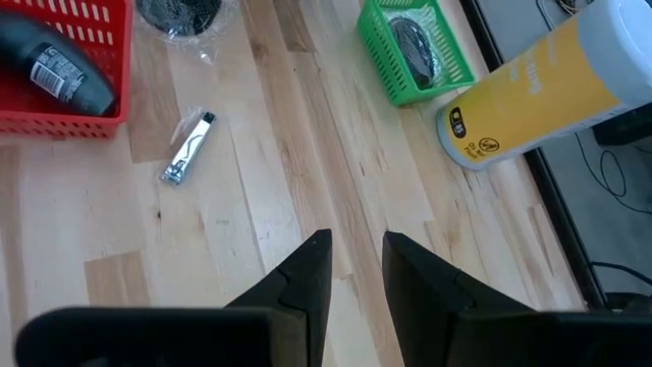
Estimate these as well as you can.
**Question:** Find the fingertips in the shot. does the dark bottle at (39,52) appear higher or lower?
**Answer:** higher

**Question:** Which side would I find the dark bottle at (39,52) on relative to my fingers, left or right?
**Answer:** left

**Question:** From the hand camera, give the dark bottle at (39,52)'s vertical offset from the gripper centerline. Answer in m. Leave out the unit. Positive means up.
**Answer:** 0.062

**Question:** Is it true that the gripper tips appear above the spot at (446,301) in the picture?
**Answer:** yes

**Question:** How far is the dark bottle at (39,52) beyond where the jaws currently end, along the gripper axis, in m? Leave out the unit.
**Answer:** 0.155

